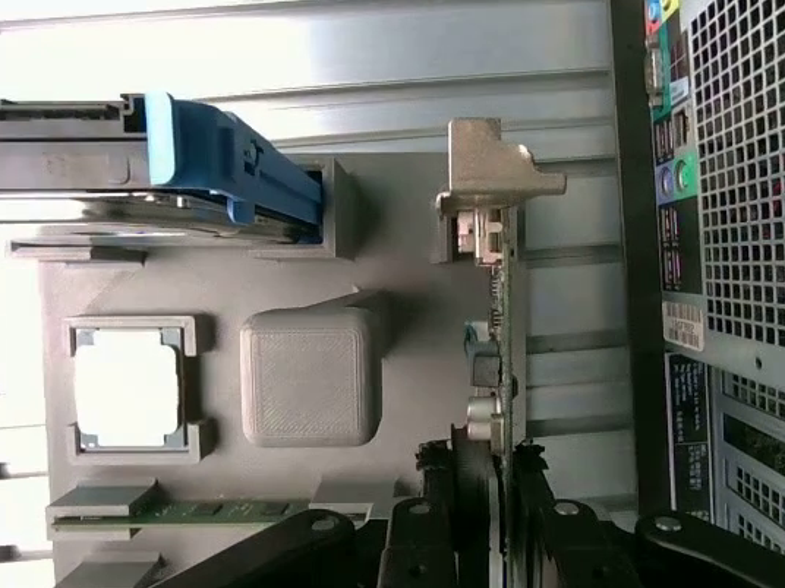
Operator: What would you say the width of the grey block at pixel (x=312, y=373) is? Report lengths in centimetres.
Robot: 2.9 cm
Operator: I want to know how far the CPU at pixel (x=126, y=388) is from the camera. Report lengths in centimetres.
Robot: 24.4 cm
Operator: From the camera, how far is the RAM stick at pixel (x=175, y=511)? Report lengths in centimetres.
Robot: 25.0 cm
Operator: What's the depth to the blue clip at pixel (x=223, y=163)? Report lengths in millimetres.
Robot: 113 mm
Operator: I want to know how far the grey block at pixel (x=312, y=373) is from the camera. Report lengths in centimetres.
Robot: 12.1 cm
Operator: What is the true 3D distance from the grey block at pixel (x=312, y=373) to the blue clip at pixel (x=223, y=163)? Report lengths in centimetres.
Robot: 4.6 cm
